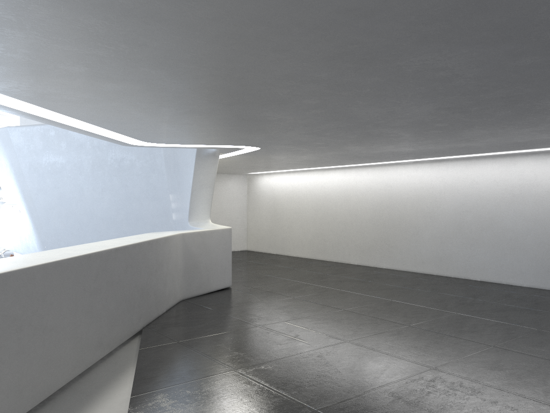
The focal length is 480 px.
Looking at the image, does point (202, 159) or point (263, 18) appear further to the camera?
point (202, 159)

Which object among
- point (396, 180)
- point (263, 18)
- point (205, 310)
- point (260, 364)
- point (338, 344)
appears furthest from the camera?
point (396, 180)

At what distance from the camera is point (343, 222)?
1928 centimetres

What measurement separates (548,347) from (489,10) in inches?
254

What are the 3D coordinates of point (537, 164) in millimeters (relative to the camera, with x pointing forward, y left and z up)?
(13577, -7479, 1202)

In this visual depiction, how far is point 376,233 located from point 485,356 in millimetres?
10554

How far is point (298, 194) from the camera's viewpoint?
840 inches

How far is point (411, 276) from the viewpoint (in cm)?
1569

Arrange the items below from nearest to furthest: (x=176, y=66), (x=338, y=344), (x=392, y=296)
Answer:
1. (x=176, y=66)
2. (x=338, y=344)
3. (x=392, y=296)

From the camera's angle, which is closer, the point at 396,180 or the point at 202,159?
the point at 202,159

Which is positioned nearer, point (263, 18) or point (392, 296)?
point (263, 18)

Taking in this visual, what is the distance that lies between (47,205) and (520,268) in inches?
708

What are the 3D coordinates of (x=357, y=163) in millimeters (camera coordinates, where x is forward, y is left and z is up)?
(17280, -3011, 1549)

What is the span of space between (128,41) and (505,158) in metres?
13.0

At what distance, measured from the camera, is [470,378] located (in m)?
6.56

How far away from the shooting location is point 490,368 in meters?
6.97

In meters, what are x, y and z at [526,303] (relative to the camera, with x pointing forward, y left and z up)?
(11.51, -6.08, -2.34)

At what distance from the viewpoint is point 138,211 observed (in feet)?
59.0

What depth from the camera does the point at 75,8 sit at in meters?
3.50

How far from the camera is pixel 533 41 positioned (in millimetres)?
4559

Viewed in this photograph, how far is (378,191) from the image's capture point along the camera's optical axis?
1792cm

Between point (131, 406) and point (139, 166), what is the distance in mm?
13322

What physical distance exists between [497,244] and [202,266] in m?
8.88
